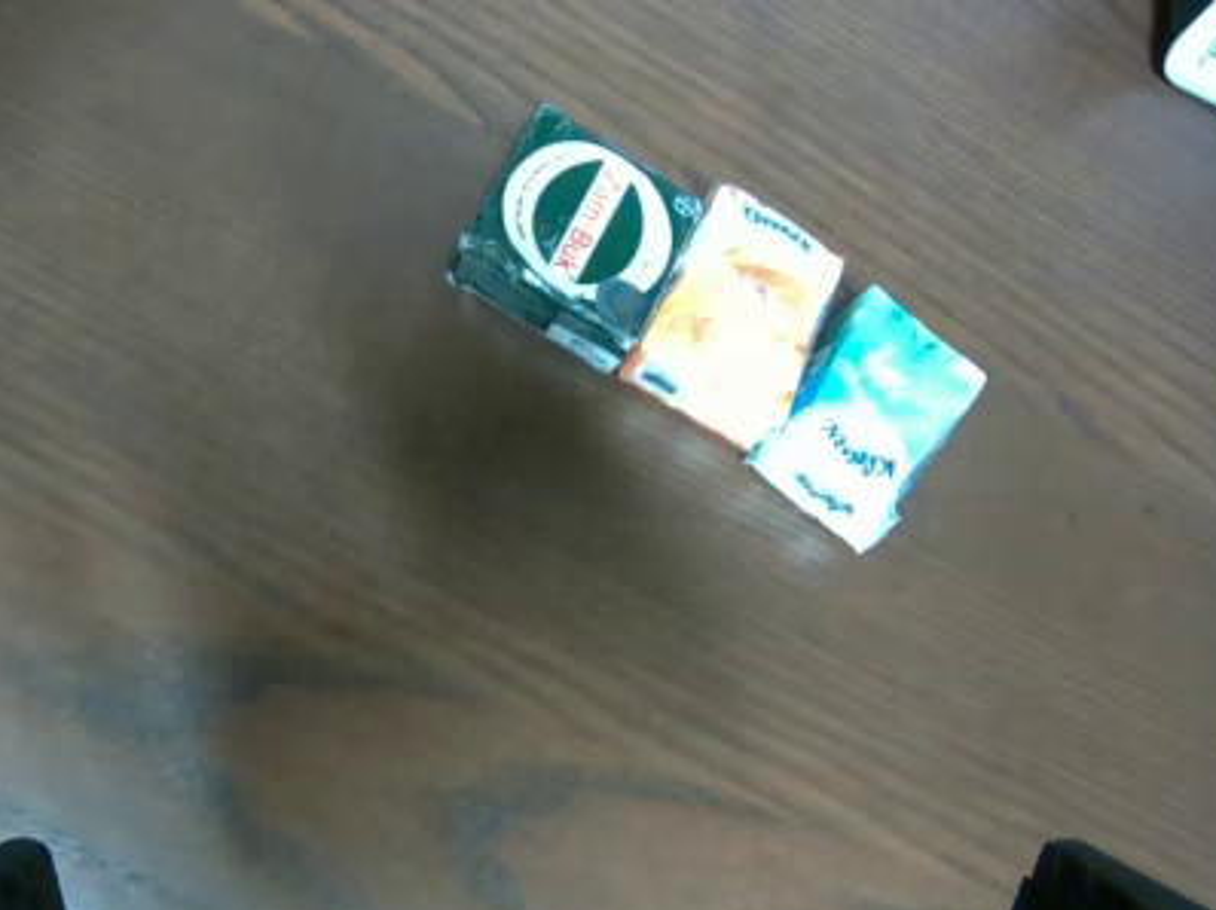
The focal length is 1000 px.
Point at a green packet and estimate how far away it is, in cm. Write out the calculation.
Location: (569, 245)
Edge pixels: (492, 188), (661, 287)
Size in pixels = sqrt((661 - 492)^2 + (287 - 188)^2) = 196 px
Physical size: about 6.0 cm
Depth = focal length * physical size / size in pixels = 1000 * 6.0 / 196 = 30.6 cm
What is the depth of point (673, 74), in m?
0.366
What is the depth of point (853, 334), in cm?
32.1
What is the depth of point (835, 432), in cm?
31.3
